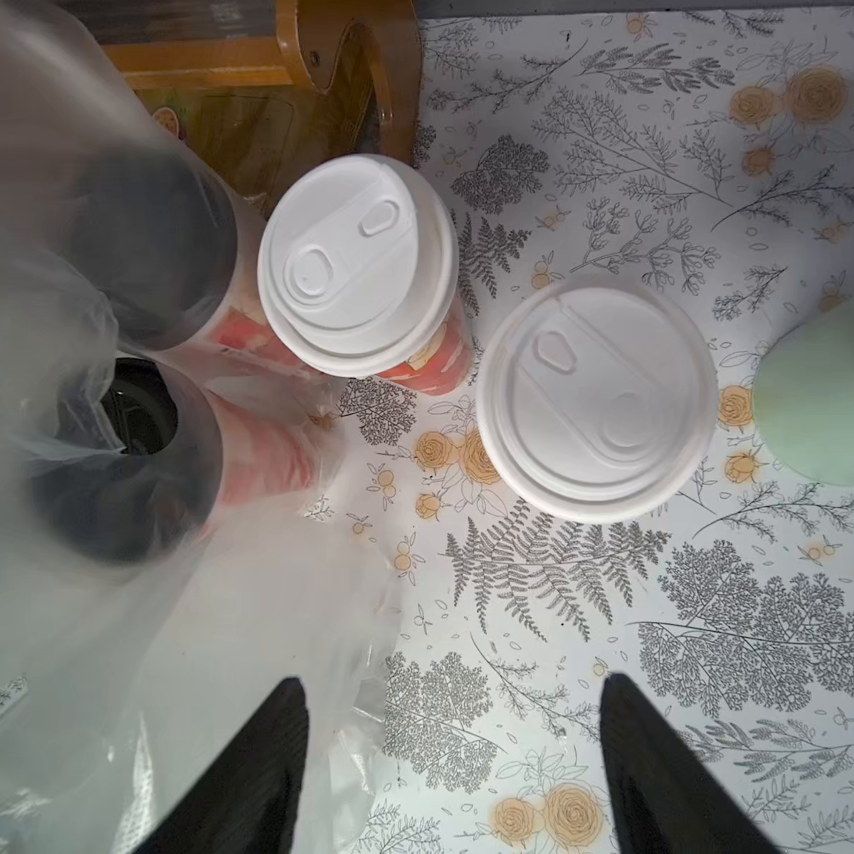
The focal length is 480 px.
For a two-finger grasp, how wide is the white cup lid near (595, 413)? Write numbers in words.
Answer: eight centimetres
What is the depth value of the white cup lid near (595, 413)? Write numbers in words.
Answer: seventeen centimetres
